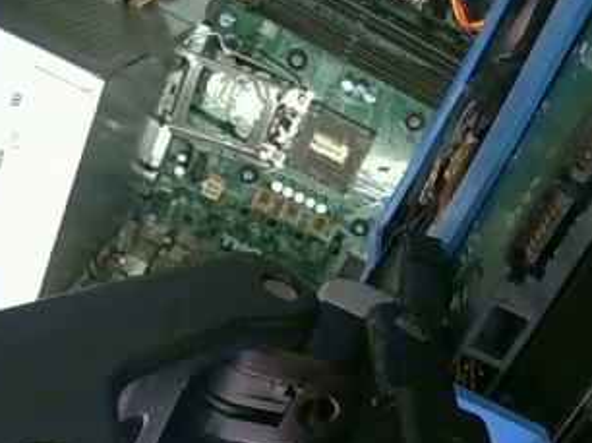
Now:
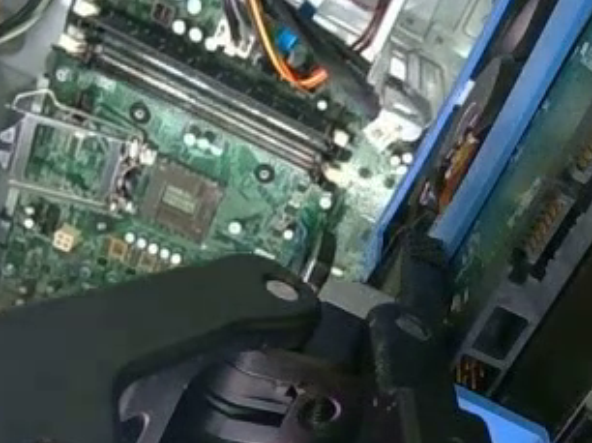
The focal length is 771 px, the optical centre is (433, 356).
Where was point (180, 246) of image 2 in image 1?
[324, 196]
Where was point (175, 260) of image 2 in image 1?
[320, 209]
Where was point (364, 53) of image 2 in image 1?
out of view
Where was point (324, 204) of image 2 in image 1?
hidden
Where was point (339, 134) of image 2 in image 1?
hidden
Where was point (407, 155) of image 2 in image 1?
hidden
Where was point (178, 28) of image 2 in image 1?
out of view
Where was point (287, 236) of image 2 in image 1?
hidden
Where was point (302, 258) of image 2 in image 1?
hidden
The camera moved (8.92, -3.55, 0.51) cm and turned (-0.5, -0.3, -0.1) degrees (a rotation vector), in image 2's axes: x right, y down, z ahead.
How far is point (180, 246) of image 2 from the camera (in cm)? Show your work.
Match in image 1: (324, 196)
Lens distortion: small
With the camera's turn undone = (324, 196) rotated by (0.5, 0.3, 0.1) degrees = (328, 189)
Parallax in x = 328 - 180 = 148 px
Pixels from centre = 328 - 433 = -105 px
Depth = (focal length * move right - pixels from centre * move ahead) / parallax = (771 * 8.92 - (-105) * 0.51) / 148 = (6877.32 - (-53.55)) / 148 = 6930.87 / 148 = 46.8 cm
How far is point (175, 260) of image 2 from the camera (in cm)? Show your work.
Match in image 1: (320, 209)
Lens distortion: small
With the camera's turn undone = (320, 209) rotated by (0.5, 0.3, 0.1) degrees = (324, 202)
Parallax in x = 324 - 175 = 149 px
Pixels from centre = 324 - 433 = -109 px
Depth = (focal length * move right - pixels from centre * move ahead) / parallax = (771 * 8.92 - (-109) * 0.51) / 149 = (6877.32 - (-55.59)) / 149 = 6932.91 / 149 = 46.5 cm
